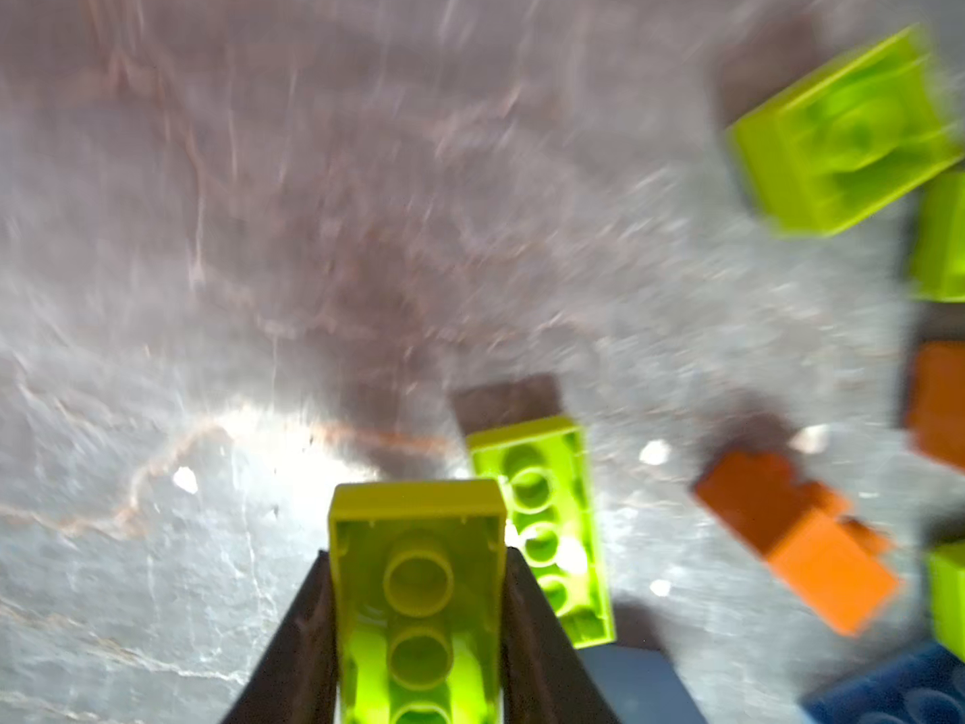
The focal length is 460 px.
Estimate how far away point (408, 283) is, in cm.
13.1
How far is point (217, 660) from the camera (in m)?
0.148
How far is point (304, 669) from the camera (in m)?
0.067
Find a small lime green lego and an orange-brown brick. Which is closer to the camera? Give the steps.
Small lime green lego: at (416, 536), depth ≈ 7.9 cm
Orange-brown brick: at (820, 550), depth ≈ 11.2 cm
Comparison: 7.9 < 11.2
Closer to the camera: small lime green lego
